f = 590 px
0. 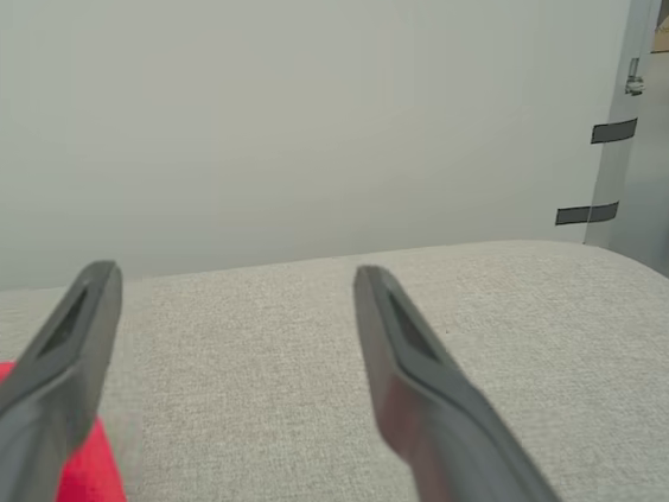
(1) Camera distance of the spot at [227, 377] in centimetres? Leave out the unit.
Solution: 32.4
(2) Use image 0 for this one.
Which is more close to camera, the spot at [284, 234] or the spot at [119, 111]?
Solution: spot at [119, 111]
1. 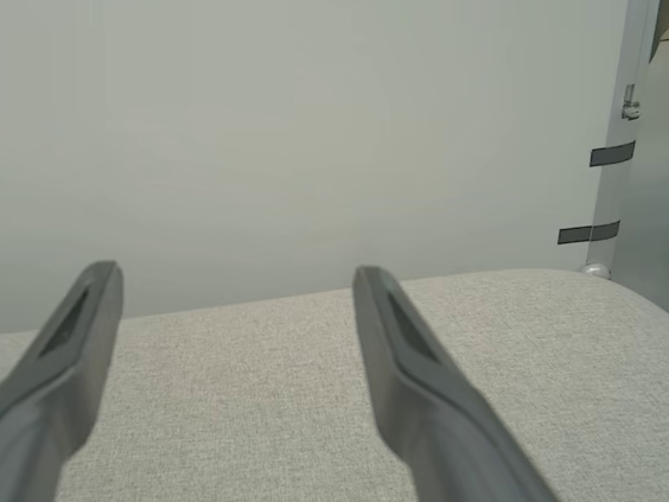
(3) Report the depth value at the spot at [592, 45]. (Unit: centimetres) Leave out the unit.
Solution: 60.3
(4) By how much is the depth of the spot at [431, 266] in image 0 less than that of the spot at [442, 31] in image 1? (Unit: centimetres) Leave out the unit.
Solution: 11.9
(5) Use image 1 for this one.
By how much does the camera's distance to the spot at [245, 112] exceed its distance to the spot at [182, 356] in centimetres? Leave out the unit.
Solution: 16.8
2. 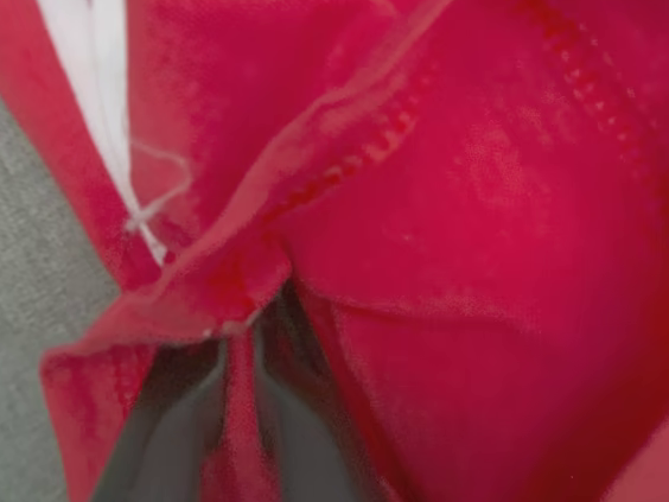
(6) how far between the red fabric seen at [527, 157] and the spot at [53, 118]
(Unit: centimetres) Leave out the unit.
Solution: 7.7
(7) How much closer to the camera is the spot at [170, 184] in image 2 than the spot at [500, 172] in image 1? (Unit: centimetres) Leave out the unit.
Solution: 56.9
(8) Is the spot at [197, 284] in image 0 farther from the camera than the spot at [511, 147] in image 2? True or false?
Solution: true
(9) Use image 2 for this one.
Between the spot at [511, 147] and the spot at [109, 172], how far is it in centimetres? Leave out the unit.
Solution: 6.4
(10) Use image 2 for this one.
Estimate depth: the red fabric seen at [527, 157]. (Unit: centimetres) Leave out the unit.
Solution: 9.6
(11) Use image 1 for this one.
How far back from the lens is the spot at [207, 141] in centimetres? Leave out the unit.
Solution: 59.8
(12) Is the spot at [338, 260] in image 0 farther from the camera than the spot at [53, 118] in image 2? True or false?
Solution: true
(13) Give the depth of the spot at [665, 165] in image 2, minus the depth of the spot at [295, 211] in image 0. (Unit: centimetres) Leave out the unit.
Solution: -54.1
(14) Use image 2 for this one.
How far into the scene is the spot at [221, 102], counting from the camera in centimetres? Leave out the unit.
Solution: 8.6
